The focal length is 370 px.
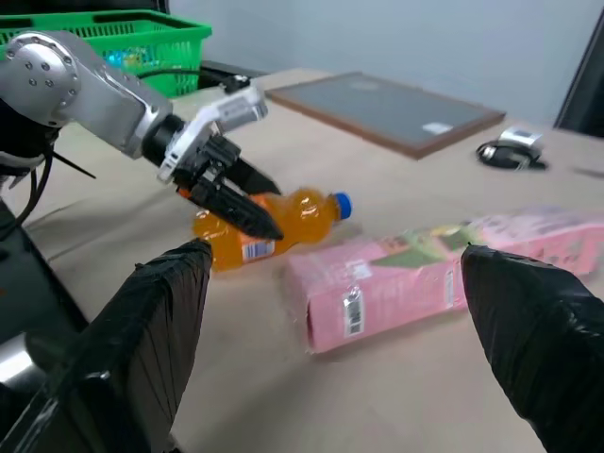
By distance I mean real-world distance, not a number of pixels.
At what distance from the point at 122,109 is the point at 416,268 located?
24.8 cm

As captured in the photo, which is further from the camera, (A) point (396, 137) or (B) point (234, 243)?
(A) point (396, 137)

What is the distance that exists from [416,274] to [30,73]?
0.999ft

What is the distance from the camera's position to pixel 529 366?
0.231 ft

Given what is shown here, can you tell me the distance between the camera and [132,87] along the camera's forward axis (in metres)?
0.28

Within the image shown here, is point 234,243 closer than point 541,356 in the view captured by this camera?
No

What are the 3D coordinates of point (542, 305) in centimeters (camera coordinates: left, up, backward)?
(-4.4, -1.4, -6.8)

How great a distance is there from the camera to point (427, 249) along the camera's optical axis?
0.906 feet

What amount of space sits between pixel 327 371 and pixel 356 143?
1.345 feet

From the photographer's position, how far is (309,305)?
24.4 centimetres

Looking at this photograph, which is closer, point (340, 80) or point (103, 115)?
point (103, 115)

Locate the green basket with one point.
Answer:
(105, 42)

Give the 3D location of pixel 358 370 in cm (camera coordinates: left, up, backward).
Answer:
(-3.9, -9.7, -25.1)

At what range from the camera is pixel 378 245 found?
0.930 ft

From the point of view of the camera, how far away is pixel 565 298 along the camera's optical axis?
0.216ft

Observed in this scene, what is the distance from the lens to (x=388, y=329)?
0.28 m

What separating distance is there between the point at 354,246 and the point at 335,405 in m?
0.11

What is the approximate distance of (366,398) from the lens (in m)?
0.23
